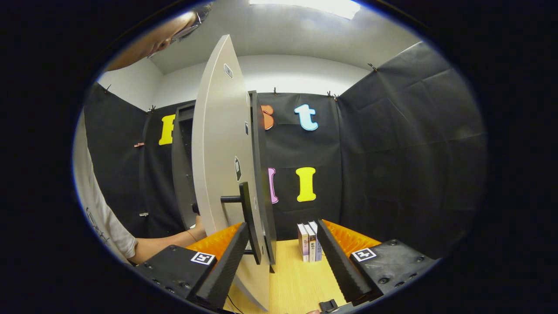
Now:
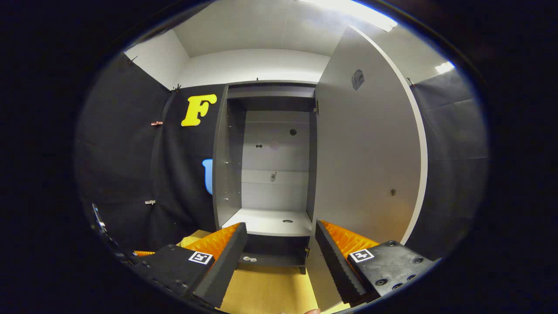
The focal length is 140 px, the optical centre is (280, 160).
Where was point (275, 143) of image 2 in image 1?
hidden
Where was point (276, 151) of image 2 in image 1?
hidden
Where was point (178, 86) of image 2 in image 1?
[153, 107]
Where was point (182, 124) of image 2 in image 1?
[159, 143]
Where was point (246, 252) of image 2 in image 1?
hidden
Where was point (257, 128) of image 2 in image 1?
hidden
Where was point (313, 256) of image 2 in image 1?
[265, 254]
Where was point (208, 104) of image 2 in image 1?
hidden
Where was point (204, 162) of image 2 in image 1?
hidden
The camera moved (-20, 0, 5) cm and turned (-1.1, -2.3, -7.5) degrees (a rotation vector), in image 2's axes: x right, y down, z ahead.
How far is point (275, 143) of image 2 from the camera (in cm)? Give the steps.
Same point in image 1: hidden, so can't triangulate
Depth by eye ≈ 71.1 cm
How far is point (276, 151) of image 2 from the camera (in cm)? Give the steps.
Same point in image 1: hidden, so can't triangulate
Depth by eye ≈ 71.0 cm
